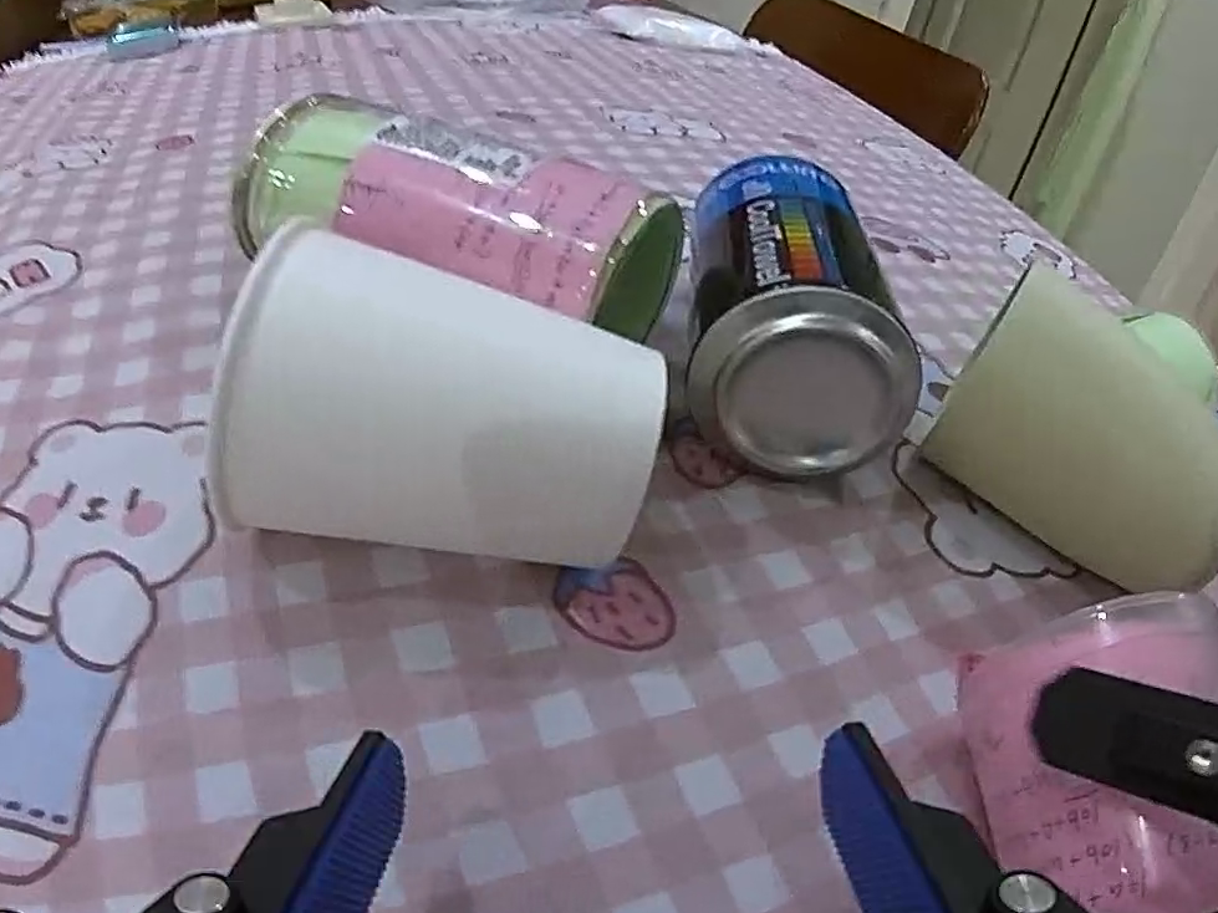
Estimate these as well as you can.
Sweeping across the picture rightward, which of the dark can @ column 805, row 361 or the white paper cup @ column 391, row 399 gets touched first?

the white paper cup

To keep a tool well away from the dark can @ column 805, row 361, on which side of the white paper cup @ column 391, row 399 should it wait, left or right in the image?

left

